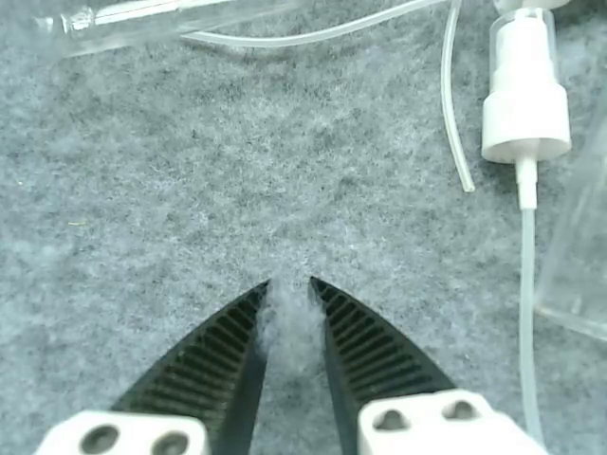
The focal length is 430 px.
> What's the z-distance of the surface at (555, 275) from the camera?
~5.1 inches
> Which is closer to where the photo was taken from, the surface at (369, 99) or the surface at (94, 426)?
the surface at (94, 426)
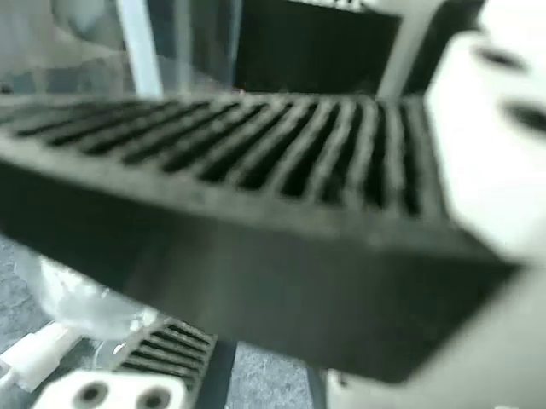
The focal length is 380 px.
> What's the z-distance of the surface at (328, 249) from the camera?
~1.4 inches
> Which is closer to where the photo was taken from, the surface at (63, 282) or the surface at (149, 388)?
the surface at (149, 388)
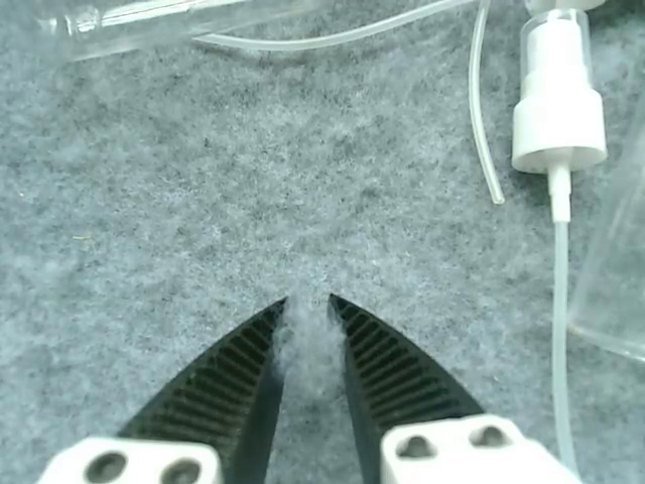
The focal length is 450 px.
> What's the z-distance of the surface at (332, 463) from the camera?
~5.1 inches
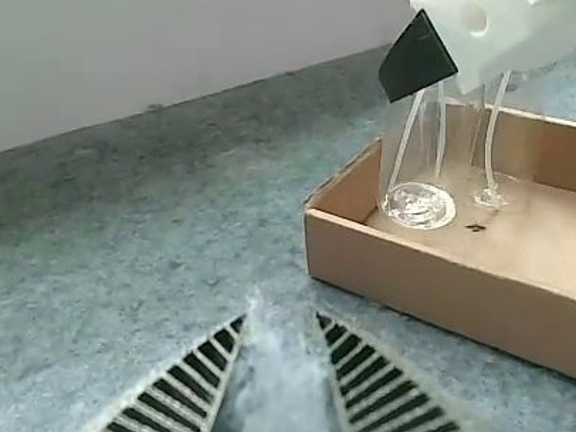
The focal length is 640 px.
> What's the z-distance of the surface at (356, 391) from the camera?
~4.1 inches
